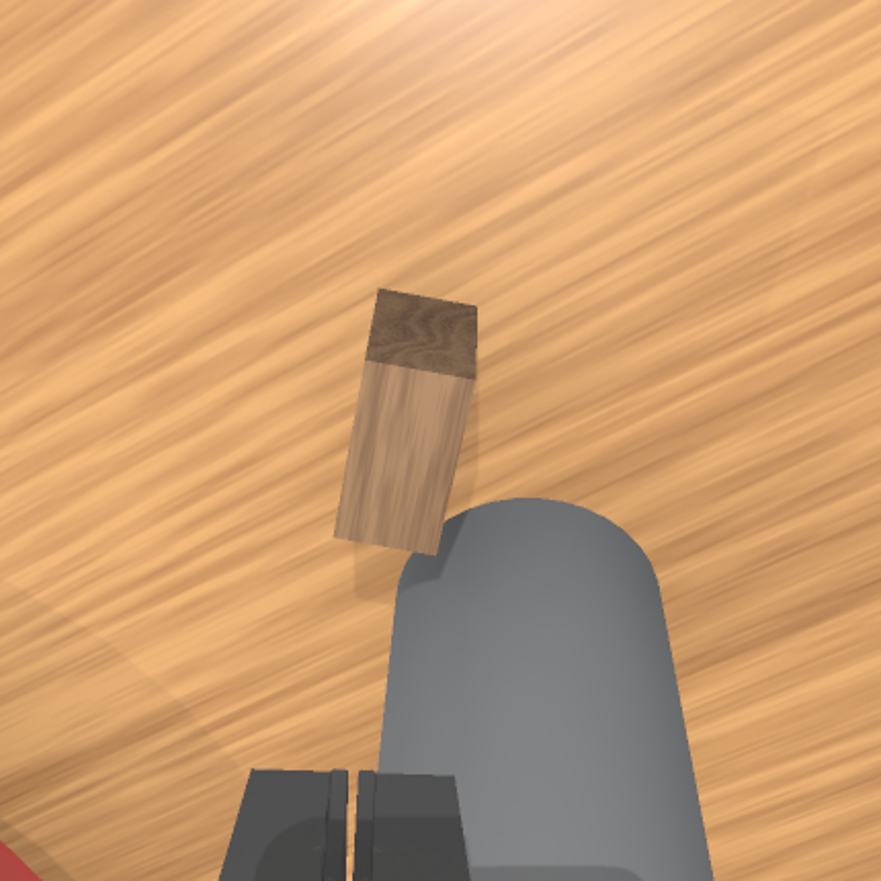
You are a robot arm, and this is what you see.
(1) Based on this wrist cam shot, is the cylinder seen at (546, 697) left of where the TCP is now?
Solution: no
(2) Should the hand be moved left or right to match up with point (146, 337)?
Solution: left
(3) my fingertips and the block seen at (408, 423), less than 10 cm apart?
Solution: yes
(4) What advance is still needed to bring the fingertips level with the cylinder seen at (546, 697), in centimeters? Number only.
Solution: 5.5
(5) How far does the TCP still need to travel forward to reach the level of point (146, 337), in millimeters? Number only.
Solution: 113
